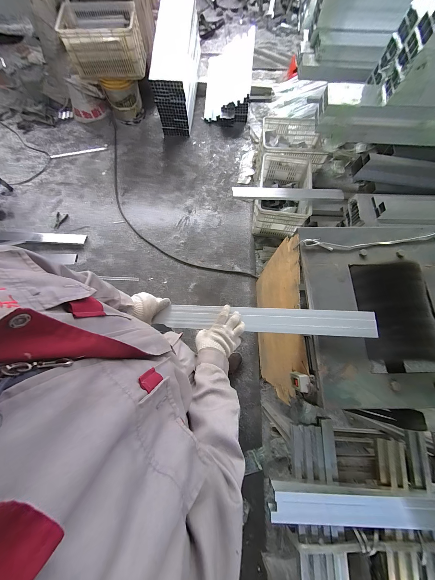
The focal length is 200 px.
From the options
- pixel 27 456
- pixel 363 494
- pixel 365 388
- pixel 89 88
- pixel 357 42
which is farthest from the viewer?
pixel 89 88

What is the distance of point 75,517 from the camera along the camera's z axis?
0.127 m

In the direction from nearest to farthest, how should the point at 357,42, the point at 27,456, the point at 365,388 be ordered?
the point at 27,456 → the point at 365,388 → the point at 357,42

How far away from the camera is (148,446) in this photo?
19.5 cm

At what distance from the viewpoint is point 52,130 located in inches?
69.28

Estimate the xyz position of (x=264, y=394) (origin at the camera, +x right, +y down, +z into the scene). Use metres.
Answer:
(0.305, 0.677, 1.287)

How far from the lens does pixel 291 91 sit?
1813mm

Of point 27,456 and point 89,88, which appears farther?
point 89,88

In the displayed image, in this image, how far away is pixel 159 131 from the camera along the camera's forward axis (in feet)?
5.766

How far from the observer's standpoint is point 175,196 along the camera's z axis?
164.4 cm

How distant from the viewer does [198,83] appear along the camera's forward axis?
1.831 m

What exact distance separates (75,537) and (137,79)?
87.94 inches

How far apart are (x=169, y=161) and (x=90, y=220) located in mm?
844

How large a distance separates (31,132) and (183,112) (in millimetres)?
1368

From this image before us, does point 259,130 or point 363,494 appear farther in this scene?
point 259,130

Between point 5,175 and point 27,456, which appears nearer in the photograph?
point 27,456

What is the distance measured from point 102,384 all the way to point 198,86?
101.18 inches

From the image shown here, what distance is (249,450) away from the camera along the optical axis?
1202mm

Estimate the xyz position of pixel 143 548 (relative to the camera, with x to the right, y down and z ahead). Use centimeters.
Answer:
(-5.0, 17.5, 13.5)

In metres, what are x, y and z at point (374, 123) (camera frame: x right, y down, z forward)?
(0.873, -0.924, 1.107)

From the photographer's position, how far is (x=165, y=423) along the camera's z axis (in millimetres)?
230

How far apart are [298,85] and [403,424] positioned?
2.551 meters

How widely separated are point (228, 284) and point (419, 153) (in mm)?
1518
